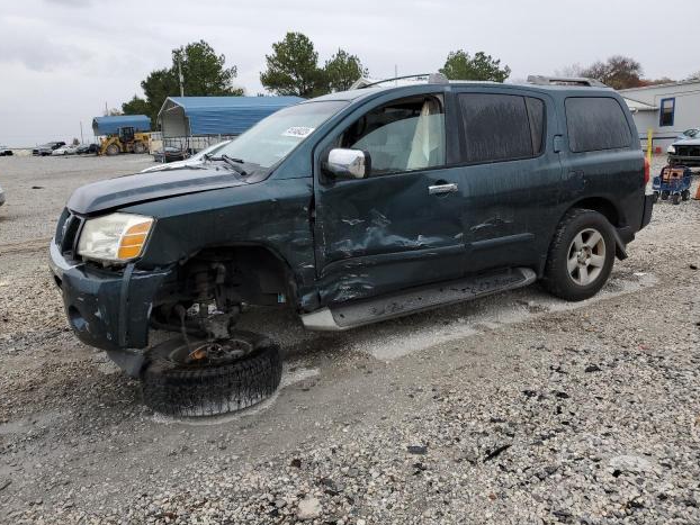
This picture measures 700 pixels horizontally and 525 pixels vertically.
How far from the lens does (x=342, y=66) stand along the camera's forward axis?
45827mm

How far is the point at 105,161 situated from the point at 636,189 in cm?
4093

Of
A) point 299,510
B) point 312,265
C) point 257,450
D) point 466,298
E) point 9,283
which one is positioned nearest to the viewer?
point 299,510

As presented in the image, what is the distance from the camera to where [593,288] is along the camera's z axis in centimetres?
504

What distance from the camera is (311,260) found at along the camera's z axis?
3521mm

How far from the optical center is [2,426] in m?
3.18

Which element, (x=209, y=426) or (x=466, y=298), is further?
(x=466, y=298)

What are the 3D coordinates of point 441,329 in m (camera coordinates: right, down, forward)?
(0.72, 0.53, 4.45)

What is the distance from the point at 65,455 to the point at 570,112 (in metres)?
4.45

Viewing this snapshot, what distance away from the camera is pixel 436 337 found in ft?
14.1

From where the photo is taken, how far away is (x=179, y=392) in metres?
3.10

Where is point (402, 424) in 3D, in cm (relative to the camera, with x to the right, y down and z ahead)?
(28, 87, 305)

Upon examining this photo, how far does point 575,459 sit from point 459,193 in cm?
199

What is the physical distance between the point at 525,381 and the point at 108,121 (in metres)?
55.9

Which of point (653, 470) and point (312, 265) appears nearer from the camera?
point (653, 470)

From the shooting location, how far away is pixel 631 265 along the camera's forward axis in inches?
247

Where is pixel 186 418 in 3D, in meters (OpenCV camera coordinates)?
(-0.93, 0.89, 3.22)

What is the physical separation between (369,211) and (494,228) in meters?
1.13

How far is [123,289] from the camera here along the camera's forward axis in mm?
2919

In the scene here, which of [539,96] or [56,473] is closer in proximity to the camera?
[56,473]

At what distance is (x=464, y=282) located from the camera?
4.31 meters

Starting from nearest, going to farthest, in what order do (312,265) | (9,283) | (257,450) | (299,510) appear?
(299,510)
(257,450)
(312,265)
(9,283)

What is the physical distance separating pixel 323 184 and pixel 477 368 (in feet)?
5.13
